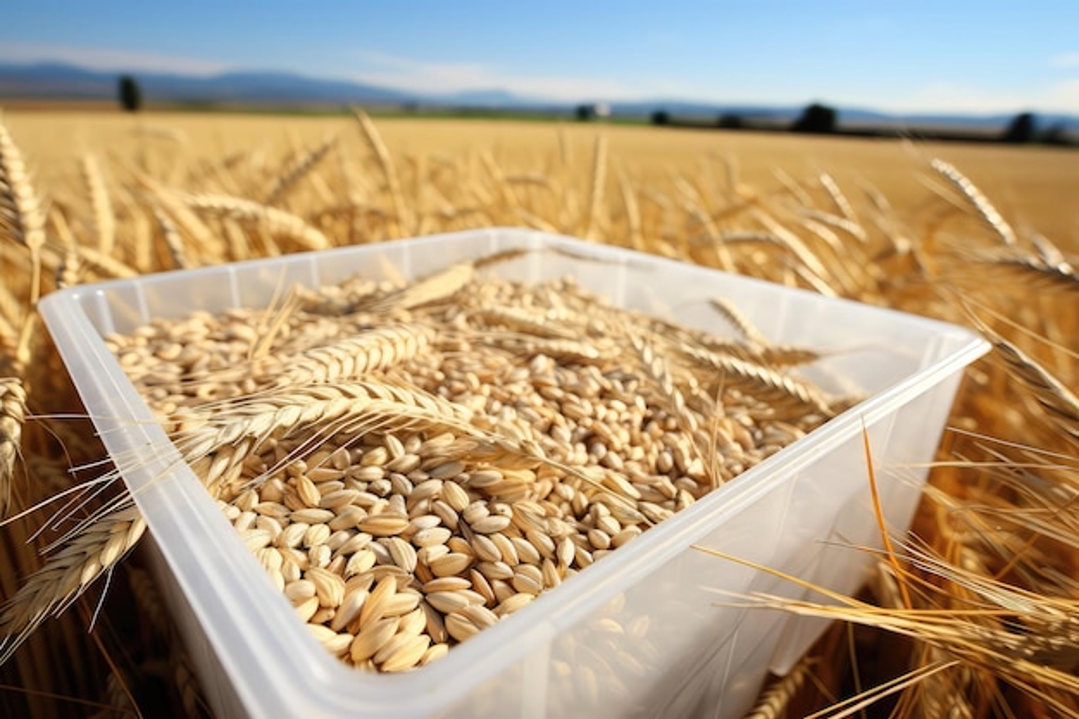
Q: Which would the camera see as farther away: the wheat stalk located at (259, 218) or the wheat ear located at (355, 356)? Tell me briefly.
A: The wheat stalk is further away.
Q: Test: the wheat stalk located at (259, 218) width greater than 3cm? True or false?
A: False
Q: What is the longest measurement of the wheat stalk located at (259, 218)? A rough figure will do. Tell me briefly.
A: It comes to about 10cm.
